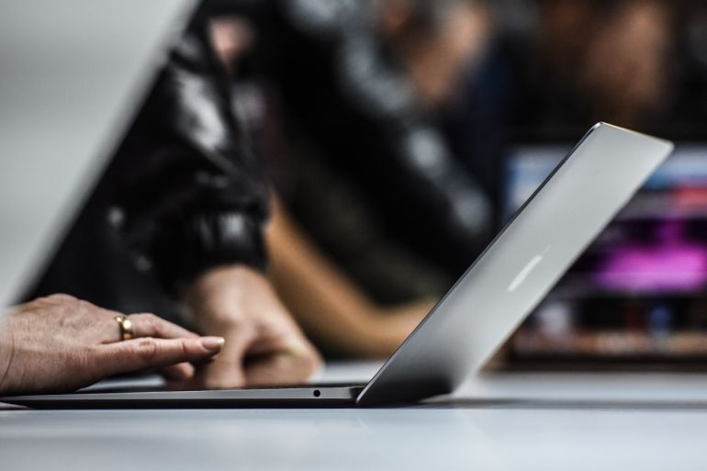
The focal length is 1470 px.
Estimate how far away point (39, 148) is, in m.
0.577
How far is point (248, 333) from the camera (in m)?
0.897
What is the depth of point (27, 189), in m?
0.579
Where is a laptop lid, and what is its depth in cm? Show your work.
Location: (520, 263)
Opposite edges: (368, 404), (641, 134)
Apparent span = √((641 - 368)² + (404 - 134)²) = 384 px
Physical span ≈ 20.5 cm
Distance = focal length · physical span / apparent span = 1470 · 20.5 / 384 = 78.5 cm
